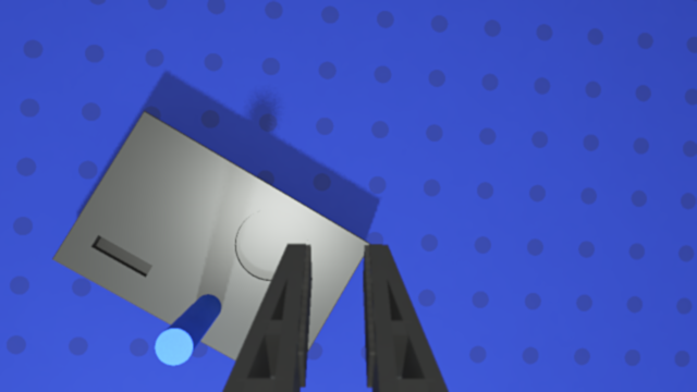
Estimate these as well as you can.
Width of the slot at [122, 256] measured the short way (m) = 0.005
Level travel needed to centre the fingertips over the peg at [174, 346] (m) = 0.054
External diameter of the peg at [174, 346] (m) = 0.011
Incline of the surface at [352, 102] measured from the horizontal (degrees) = 0
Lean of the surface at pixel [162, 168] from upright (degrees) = 90
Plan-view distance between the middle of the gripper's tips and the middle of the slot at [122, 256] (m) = 0.080
